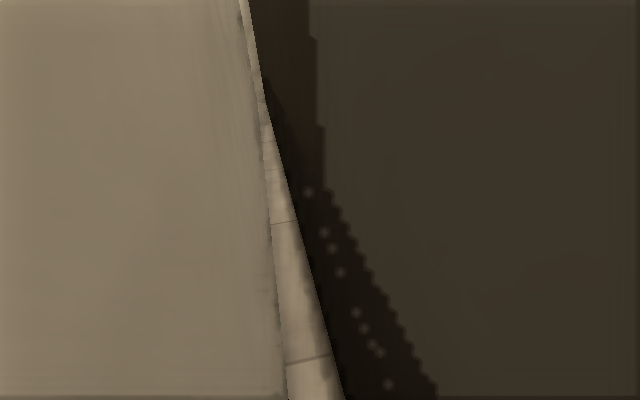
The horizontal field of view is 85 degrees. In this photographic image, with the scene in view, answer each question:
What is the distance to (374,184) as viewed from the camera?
6.21 inches

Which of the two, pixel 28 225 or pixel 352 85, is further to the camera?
pixel 352 85

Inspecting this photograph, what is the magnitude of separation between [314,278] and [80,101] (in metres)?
0.665

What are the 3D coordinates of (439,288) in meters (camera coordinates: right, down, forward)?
(0.037, 0.027, 0.107)

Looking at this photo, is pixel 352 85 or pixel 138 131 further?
pixel 352 85

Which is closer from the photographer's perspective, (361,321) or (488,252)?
(488,252)

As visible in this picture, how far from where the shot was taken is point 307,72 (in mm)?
301

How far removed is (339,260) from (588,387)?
0.842 feet

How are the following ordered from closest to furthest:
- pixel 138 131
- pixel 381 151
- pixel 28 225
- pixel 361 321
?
pixel 28 225 < pixel 138 131 < pixel 381 151 < pixel 361 321

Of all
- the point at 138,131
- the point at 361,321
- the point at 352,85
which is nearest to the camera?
the point at 138,131

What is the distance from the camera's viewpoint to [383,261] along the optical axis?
16.6cm

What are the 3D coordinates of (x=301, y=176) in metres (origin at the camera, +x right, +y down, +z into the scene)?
(-0.031, -0.039, 0.575)

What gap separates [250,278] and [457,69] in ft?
0.874

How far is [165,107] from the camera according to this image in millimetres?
134

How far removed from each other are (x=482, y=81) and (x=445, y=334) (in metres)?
0.077

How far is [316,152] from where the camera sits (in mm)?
336

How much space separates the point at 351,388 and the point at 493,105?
15.84 inches

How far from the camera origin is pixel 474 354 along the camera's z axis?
9.2 centimetres

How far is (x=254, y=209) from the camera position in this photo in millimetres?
500

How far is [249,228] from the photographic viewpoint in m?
0.378

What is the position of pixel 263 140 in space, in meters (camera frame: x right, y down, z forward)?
(-0.319, -0.336, 1.964)

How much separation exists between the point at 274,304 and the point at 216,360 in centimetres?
44.0

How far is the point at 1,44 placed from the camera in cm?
5.2
